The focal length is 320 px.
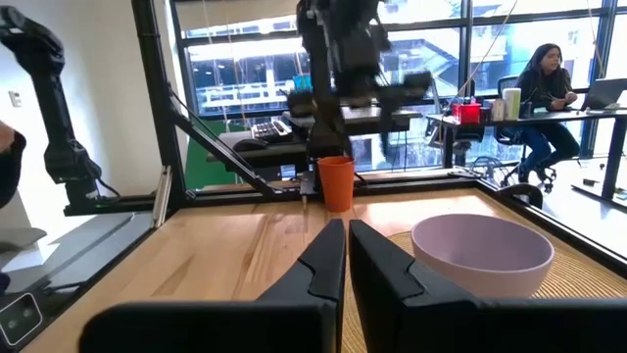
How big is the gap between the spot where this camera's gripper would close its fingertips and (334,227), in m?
0.014

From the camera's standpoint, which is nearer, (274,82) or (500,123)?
(500,123)

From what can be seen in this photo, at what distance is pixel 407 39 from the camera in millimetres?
3425

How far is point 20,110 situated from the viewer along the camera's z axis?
7.378 ft

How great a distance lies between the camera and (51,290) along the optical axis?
16.47 inches

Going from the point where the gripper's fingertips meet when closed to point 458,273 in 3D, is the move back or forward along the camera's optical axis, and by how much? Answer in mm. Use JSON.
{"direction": "forward", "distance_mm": 197}

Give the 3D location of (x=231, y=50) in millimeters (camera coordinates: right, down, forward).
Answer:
(-918, -1315, 3317)

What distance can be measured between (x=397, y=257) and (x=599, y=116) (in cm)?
292.7

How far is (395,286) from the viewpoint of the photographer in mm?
63

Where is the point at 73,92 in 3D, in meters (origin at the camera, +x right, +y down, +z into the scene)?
(-2.218, -0.756, 2.846)

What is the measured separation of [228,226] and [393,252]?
60.3 cm

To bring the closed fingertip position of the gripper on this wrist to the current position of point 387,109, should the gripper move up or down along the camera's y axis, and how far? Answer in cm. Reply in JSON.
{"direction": "up", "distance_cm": 10.5}

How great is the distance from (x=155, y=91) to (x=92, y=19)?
2988mm

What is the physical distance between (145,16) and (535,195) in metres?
0.870

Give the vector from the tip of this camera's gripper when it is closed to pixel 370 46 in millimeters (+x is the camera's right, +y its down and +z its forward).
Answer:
(47, -165, 250)

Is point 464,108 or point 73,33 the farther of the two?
point 73,33

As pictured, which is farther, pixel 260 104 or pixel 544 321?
pixel 260 104

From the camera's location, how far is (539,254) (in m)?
0.343

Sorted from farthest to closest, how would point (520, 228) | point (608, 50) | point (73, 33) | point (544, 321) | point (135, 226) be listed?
point (608, 50)
point (73, 33)
point (135, 226)
point (520, 228)
point (544, 321)

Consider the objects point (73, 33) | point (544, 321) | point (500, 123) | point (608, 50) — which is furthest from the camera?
point (608, 50)

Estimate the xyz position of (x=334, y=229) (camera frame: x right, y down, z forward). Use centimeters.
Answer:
(0.4, 1.6, 9.6)

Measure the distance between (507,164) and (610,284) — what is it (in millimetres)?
3174

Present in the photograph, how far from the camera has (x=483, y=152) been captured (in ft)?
10.370

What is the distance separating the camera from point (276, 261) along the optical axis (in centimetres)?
49.6

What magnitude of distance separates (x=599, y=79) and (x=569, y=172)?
1.092 metres

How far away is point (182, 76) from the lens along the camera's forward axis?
3381 millimetres

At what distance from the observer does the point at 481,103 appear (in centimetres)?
226.6
